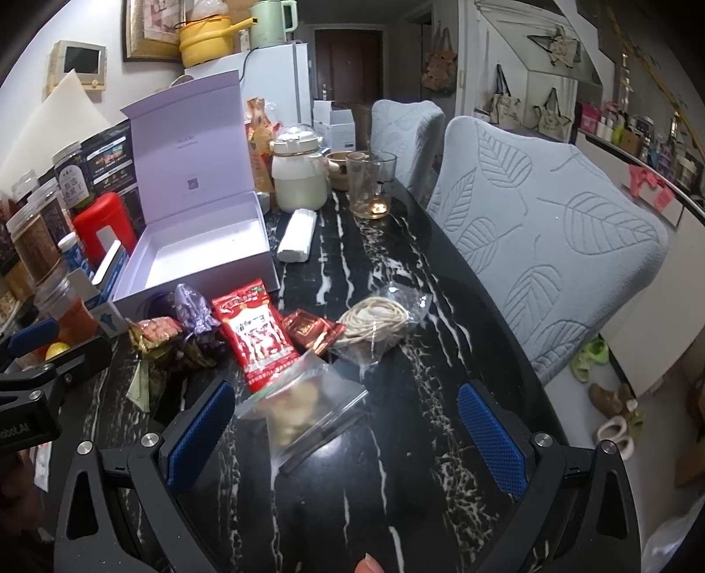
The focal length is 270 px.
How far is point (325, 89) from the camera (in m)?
2.92
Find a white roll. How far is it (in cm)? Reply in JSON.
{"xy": [298, 240], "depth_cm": 37.9}
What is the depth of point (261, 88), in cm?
78.7
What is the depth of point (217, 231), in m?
0.45
